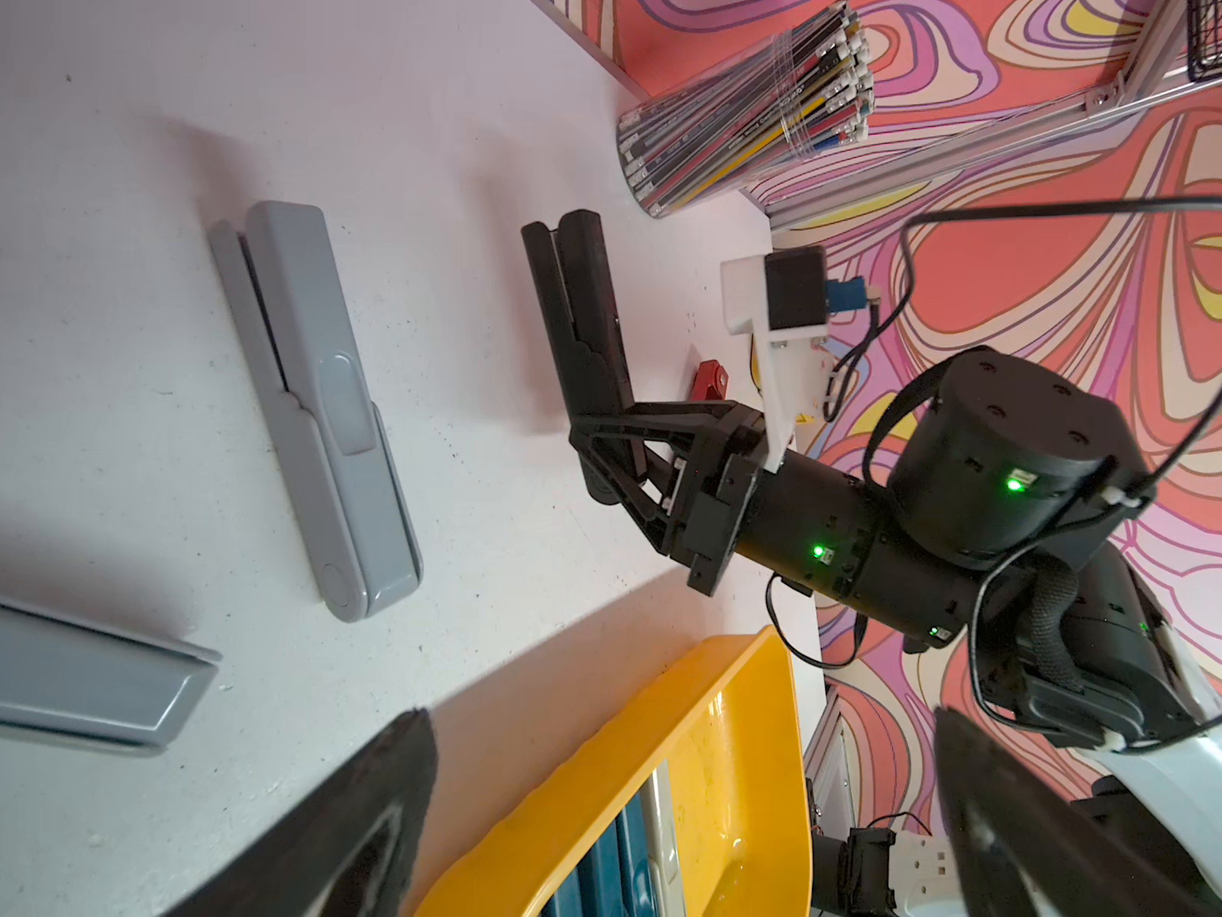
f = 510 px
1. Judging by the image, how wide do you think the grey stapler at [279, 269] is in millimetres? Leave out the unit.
37
